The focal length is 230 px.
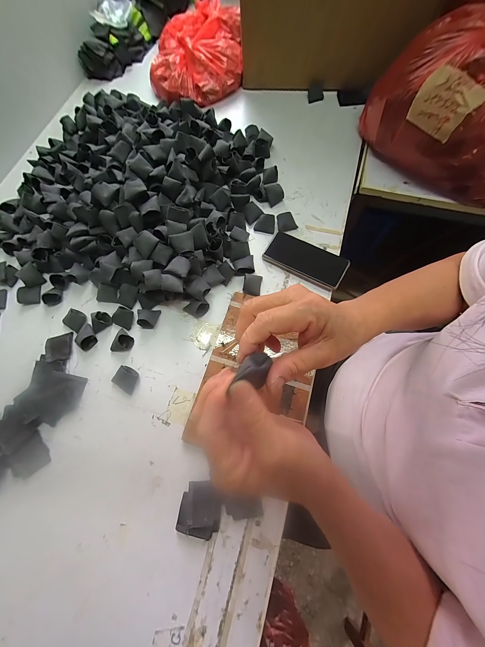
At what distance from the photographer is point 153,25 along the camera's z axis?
2.458 ft

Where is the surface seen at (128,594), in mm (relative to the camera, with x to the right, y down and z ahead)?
(-159, 376, 322)

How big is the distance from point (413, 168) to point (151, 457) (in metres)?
0.763

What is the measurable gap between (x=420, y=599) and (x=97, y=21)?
1360 mm

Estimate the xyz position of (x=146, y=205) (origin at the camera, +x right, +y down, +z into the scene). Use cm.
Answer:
(-18.4, -22.6, 44.5)

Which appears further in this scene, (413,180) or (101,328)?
(413,180)

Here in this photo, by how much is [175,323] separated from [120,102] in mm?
636

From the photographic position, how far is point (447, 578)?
0.171 meters

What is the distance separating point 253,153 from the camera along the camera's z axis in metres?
0.555

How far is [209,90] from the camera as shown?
630 mm

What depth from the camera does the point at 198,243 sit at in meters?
0.445

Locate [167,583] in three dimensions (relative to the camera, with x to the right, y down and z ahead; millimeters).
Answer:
(-104, 363, 323)

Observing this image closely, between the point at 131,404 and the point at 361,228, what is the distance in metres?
0.934

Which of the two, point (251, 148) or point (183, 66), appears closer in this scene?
point (251, 148)

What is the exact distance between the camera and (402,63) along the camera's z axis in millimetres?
428

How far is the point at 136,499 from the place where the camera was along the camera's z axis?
35.9 cm

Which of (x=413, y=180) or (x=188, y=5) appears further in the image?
(x=188, y=5)

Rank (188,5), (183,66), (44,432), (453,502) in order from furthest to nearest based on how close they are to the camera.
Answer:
1. (188,5)
2. (183,66)
3. (44,432)
4. (453,502)

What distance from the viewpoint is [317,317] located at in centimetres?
16.7

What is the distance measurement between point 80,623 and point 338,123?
1118mm

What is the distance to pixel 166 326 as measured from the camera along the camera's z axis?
17.72 inches

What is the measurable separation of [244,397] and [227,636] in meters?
0.388

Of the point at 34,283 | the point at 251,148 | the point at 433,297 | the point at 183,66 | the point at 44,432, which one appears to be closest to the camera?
the point at 433,297
